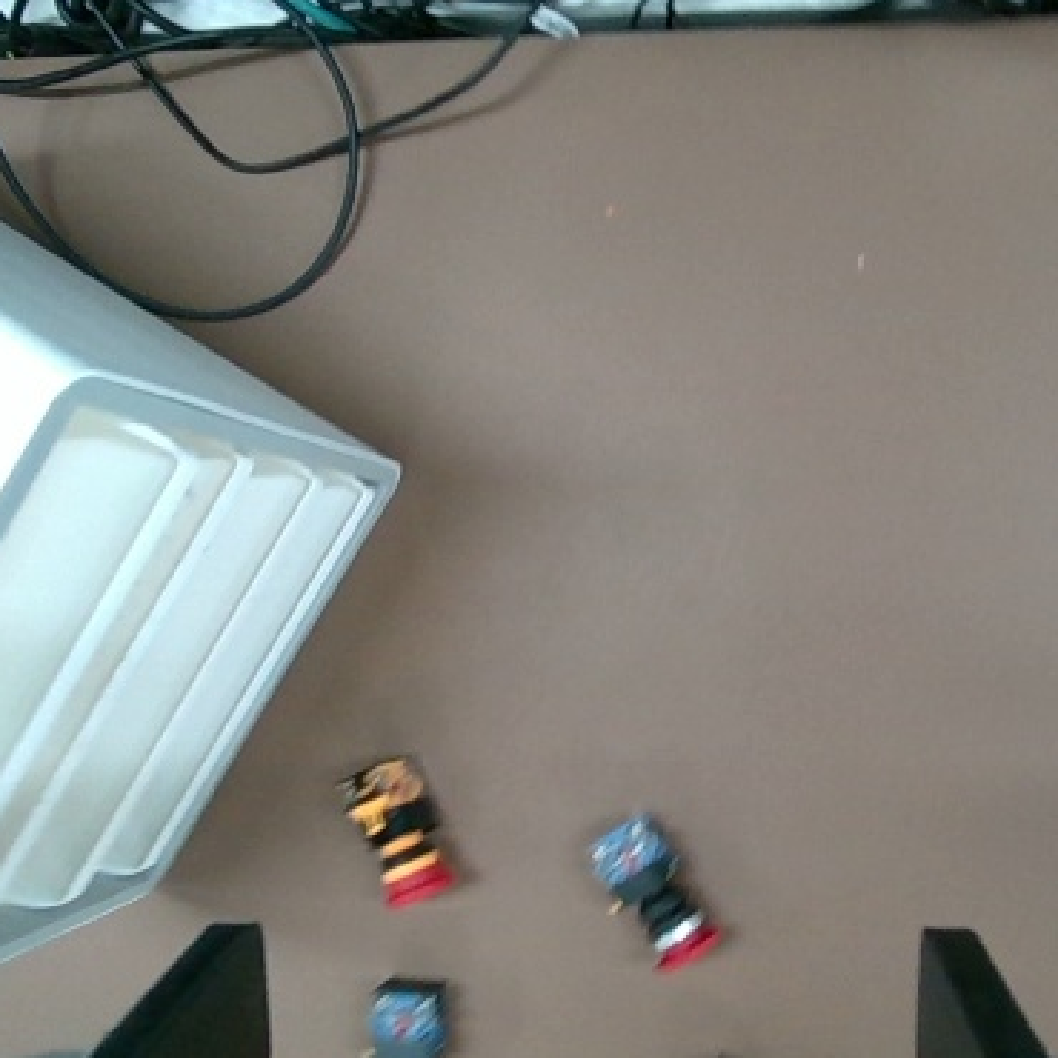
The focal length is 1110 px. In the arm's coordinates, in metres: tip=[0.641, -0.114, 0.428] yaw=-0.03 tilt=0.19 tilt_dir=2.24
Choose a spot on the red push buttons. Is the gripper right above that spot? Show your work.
Red push buttons: pixel (656, 885)
Where the gripper would land: (742, 732)
Offset right in the image ≈ -0.045 m
Offset up in the image ≈ -0.075 m
Image right, in the arm's axes = (cos(yaw), sin(yaw)) = (cos(-0.03), sin(-0.03)) = (1.000, -0.030)
Image up, in the arm's axes = (-sin(yaw), cos(yaw)) = (0.030, 1.000)
Move = offset right × image right + offset up × image up = -0.045 × (1.000, -0.030) + (-0.075) × (0.030, 1.000) = (-0.047, -0.074) m
New position = tip + move = (0.641, -0.114) + (-0.047, -0.074) = (0.594, -0.188) m
Length of the move = √((-0.047)² + (-0.074)²) = 0.088 m
Lined up (within 0.02 m)? 0.088 ≥ 0.02, so no
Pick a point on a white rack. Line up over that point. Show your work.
White rack: pixel (21, 647)
Where the gripper would land: (742, 732)
Offset right in the image ≈ -0.251 m
Offset up in the image ≈ 0.052 m
Image right, in the arm's axes = (cos(yaw), sin(yaw)) = (cos(-0.03), sin(-0.03)) = (1.000, -0.030)
Image up, in the arm's axes = (-sin(yaw), cos(yaw)) = (0.030, 1.000)
Move = offset right × image right + offset up × image up = -0.251 × (1.000, -0.030) + 0.052 × (0.030, 1.000) = (-0.249, 0.060) m
New position = tip + move = (0.641, -0.114) + (-0.249, 0.060) = (0.392, -0.054) m
Length of the move = √((-0.249)² + 0.060²) = 0.256 m
Lined up before moving (within 0.02 m)? 0.256 ≥ 0.02, so no
